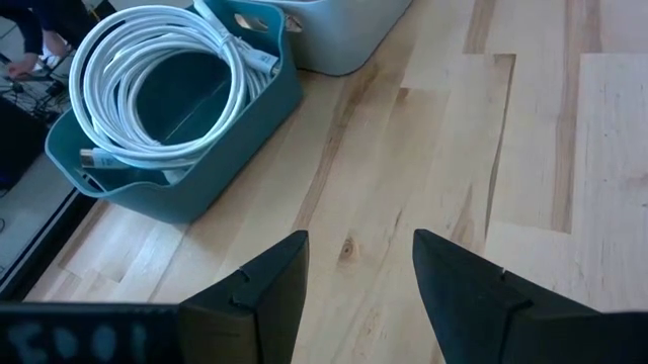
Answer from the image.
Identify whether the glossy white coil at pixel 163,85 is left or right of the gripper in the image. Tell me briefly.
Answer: Left, that's it.
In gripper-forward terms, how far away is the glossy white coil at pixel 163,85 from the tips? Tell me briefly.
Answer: It's 24.0 cm.
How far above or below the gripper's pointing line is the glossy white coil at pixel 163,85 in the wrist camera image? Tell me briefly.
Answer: Go 3.8 cm up.
